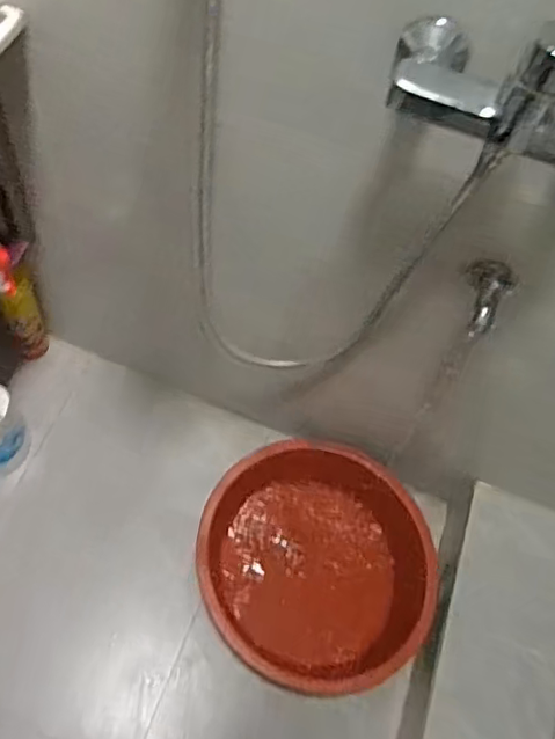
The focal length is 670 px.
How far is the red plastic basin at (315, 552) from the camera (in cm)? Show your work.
Endpoints: (315, 443), (316, 697)
Physical size: about 43.5 cm
Size in the image = sqrt((316 - 315)^2 + (697 - 443)^2) = 254 px
Depth = focal length * physical size / size in the image = 670 * 43.5 / 254 = 114.7 cm
